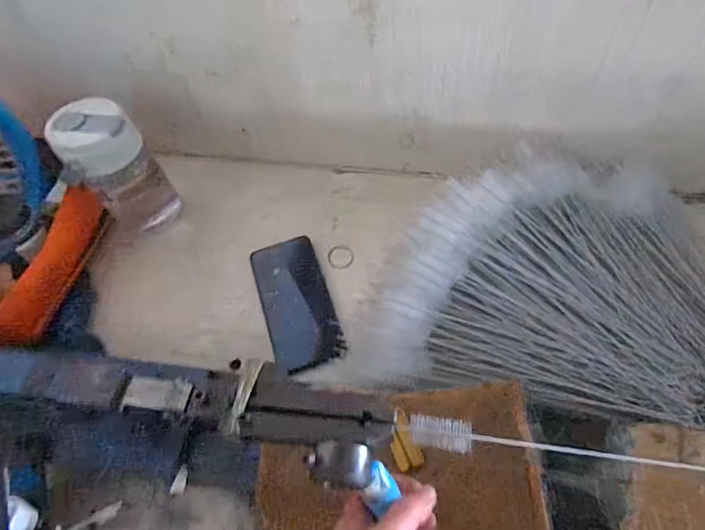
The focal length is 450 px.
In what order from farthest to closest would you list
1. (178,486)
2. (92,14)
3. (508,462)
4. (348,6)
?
(92,14)
(348,6)
(178,486)
(508,462)

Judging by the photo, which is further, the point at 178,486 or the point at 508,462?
the point at 178,486

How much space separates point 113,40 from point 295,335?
39.5cm

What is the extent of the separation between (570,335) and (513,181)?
0.17m

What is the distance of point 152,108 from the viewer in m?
0.58

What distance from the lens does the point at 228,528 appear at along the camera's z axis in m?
0.41

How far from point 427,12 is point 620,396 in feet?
1.35

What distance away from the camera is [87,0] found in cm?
50.5

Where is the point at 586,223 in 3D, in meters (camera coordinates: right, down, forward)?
(0.260, -0.046, 0.476)

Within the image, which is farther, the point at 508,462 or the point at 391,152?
the point at 391,152

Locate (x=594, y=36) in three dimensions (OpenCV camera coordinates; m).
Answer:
(0.234, -0.221, 0.415)

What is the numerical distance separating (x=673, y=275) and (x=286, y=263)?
1.422ft

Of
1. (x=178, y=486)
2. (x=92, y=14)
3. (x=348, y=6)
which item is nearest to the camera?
(x=178, y=486)

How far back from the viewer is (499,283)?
0.44 meters

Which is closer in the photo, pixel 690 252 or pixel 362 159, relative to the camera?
pixel 690 252

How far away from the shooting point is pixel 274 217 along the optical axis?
2.099 ft

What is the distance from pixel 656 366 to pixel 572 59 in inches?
12.29

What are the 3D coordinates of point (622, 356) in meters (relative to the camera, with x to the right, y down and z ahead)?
(0.259, 0.088, 0.409)

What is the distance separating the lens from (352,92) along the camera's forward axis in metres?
0.54

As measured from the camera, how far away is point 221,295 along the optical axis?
59.5 centimetres

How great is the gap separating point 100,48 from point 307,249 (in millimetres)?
329

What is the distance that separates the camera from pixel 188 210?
61.4cm

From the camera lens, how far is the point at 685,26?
1.281 feet
